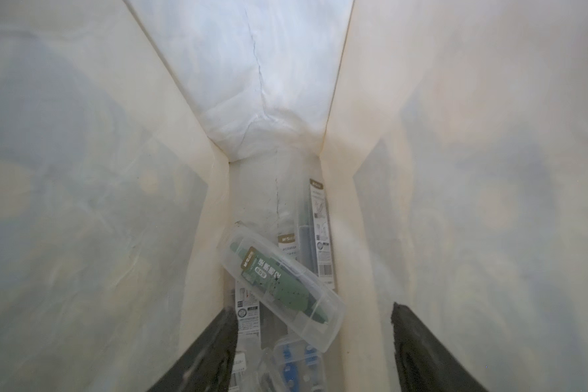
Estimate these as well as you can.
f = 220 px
range to the canvas bag at (101, 201) (cm) = 10.4
the canvas bag at (101, 201) left-right relation to gripper = left
EE vertical move in image to aim at the canvas bag at (101, 201) = up
